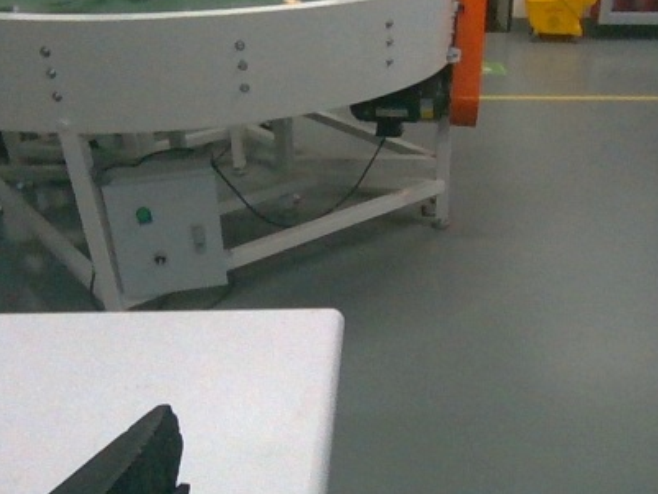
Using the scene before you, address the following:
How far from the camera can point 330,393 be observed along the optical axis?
1.593ft

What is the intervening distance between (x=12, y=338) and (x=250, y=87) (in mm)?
981

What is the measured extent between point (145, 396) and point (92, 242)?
117.0 centimetres

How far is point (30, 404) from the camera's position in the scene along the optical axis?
49.8cm

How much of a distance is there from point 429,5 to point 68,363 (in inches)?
56.70

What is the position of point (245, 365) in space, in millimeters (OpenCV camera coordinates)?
(-63, 91, 515)

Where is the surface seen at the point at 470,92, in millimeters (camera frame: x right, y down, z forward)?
(413, -451, 1925)

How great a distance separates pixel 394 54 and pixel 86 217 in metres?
0.813

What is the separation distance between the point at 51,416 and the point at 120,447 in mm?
437

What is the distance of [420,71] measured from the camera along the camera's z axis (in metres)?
1.745

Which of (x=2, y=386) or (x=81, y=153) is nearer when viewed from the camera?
(x=2, y=386)

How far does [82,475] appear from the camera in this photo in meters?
0.086

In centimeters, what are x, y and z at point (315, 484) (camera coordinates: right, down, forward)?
(-0.8, 14.7, 41.0)

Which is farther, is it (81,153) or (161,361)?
(81,153)

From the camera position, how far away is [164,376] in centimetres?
51.2

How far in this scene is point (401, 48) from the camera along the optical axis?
5.398ft

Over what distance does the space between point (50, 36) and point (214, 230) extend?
1.777 feet

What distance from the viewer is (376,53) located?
158.8cm

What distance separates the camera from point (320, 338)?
536mm

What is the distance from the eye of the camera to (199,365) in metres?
0.520
